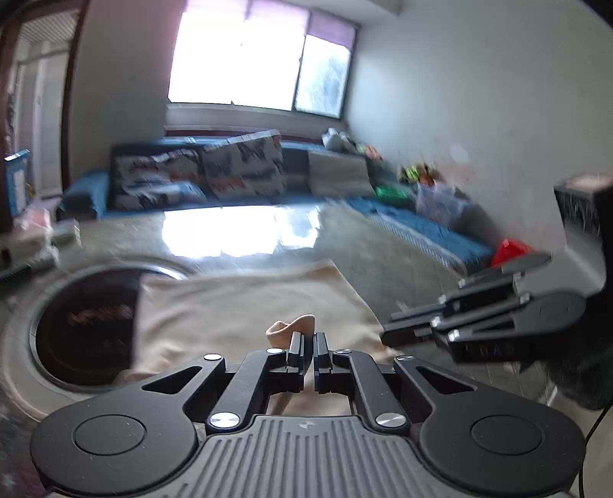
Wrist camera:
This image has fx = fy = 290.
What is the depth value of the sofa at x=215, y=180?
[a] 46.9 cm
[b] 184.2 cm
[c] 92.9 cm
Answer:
[b]
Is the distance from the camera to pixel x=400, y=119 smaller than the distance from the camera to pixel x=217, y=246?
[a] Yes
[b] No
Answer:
[b]
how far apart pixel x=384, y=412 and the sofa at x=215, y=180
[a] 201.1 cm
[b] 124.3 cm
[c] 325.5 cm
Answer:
[a]
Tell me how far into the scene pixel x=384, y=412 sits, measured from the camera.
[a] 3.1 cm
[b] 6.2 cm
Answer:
[b]
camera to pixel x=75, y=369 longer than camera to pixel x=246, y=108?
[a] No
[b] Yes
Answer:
[a]
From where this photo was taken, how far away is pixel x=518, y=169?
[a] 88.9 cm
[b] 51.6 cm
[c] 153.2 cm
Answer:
[c]
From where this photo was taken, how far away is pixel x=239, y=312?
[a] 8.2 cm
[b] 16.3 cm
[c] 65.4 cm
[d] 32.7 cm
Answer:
[d]
